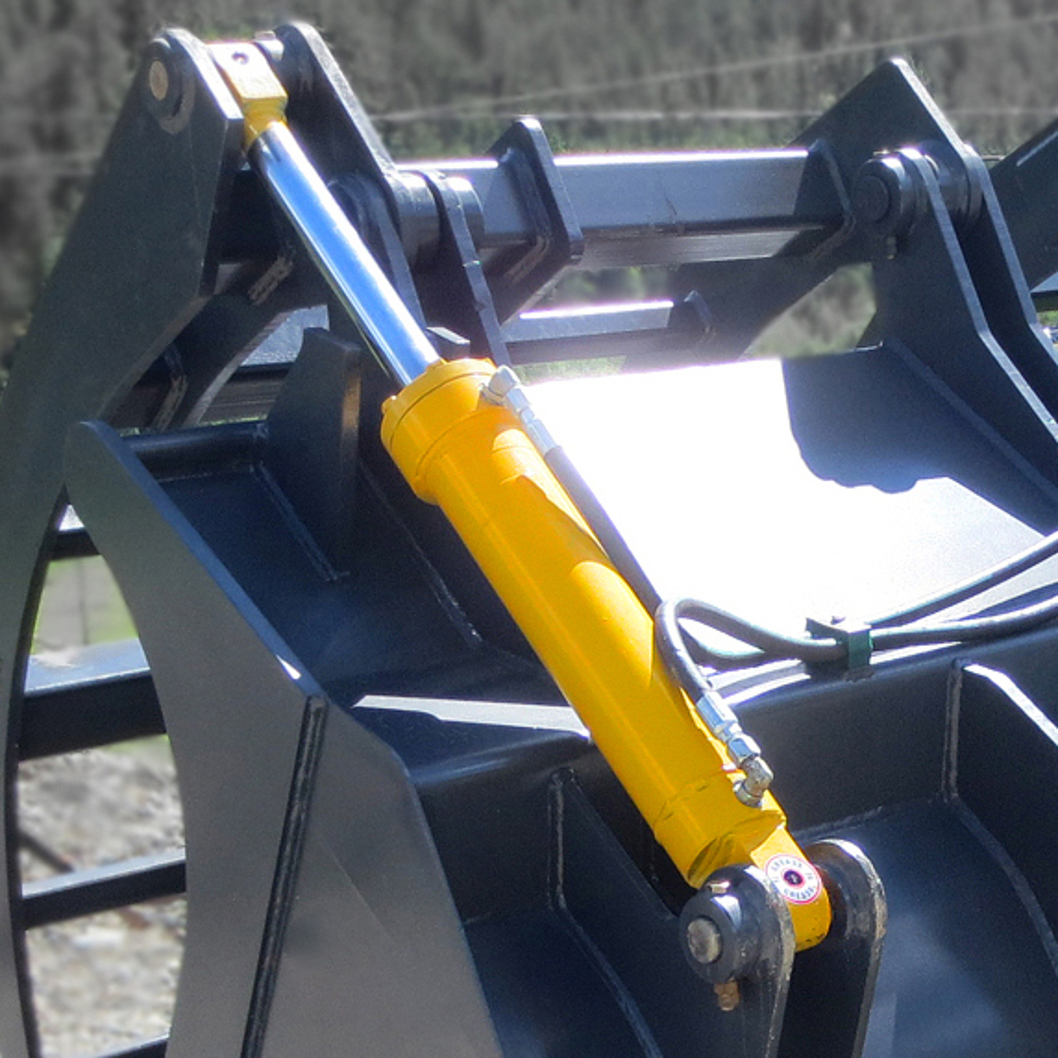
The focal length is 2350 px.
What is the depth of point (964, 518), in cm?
233.6
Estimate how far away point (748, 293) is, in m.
2.964
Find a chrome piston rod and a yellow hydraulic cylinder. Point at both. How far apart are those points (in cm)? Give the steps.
Chrome piston rod: at (343, 256), depth ≈ 208.5 cm
Yellow hydraulic cylinder: at (589, 633), depth ≈ 181.1 cm
Offset in the image plane ≈ 38.5 cm
Depth offset = 208.5 − 181.1 = 27.4 cm
Total distance = √(offset in the image plane² + depth offset²) = √(38.5² + 27.4²) = 47.3 cm
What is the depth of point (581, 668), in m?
1.809
